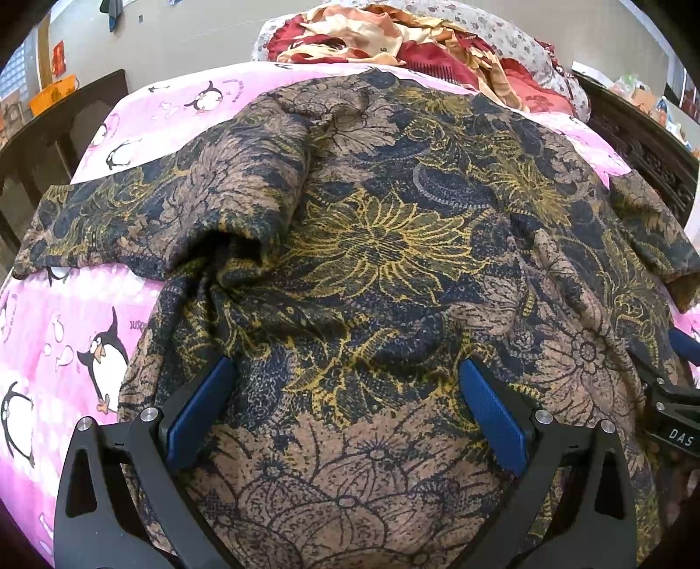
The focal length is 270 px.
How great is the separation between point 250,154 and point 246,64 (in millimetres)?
243

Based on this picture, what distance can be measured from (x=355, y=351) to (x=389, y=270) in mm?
48

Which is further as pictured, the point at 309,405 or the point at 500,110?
the point at 500,110

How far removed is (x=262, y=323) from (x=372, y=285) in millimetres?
54

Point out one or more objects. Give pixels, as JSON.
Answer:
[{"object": "pink penguin bedsheet", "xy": [57, 342]}]

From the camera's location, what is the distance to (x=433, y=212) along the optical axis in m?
0.154

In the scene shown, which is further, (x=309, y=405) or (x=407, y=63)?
(x=407, y=63)

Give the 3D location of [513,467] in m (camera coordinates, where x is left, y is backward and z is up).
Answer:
(-0.050, -0.056, -0.054)

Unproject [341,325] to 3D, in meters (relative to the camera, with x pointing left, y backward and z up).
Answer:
(0.002, -0.112, -0.016)

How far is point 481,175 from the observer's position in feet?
0.564

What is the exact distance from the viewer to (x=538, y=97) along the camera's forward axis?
0.553 meters

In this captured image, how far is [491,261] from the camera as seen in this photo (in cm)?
13.0

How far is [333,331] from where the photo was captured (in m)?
0.110

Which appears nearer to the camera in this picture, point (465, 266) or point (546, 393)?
point (546, 393)

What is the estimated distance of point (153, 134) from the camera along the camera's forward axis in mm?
200

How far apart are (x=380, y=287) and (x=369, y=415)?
5.9 centimetres

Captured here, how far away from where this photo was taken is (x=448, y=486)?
0.074 metres

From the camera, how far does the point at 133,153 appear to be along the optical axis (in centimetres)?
19.0
